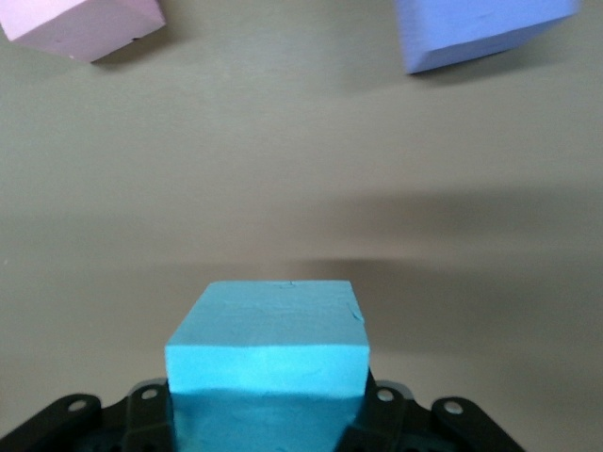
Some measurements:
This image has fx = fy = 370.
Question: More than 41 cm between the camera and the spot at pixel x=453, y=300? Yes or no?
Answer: no

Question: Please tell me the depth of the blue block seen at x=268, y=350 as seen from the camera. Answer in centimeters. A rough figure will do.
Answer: I'd say 11 cm.

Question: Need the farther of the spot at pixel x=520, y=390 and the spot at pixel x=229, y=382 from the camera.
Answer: The spot at pixel x=520, y=390 is more distant.

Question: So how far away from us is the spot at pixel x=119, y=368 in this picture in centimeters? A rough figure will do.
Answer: That's 32 cm.

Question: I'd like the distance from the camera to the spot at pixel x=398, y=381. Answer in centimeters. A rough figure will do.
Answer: Approximately 28 cm.

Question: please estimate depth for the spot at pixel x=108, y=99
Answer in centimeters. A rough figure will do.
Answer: About 27 cm from the camera.

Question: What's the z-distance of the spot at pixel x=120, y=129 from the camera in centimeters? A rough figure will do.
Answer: Maybe 27 cm.

